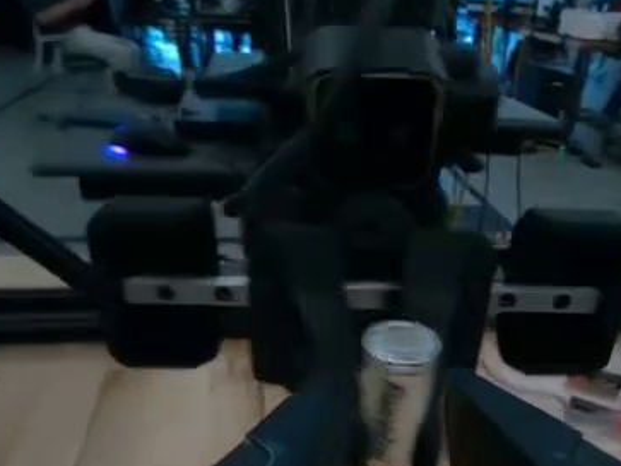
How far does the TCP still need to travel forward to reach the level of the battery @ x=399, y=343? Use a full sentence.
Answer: To be level with the battery @ x=399, y=343, the gripper must still advance 0.5 centimeters.
